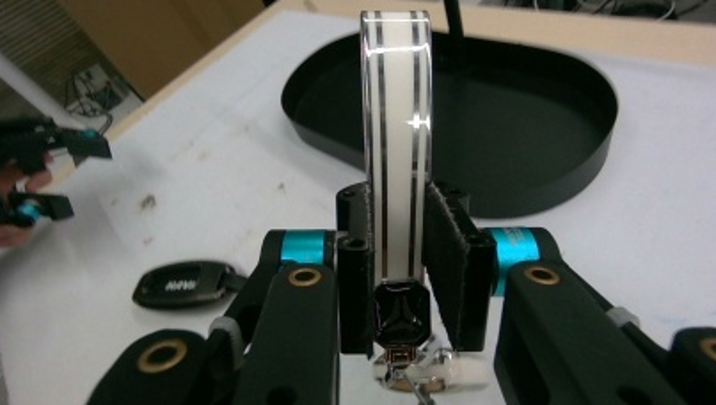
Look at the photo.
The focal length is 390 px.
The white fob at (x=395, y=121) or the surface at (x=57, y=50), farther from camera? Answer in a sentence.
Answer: The surface at (x=57, y=50) is the farther one.
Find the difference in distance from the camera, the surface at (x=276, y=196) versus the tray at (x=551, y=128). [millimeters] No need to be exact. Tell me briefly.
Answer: 53 mm, approximately.
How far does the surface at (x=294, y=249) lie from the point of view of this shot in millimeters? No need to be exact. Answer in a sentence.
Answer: That's 87 mm.
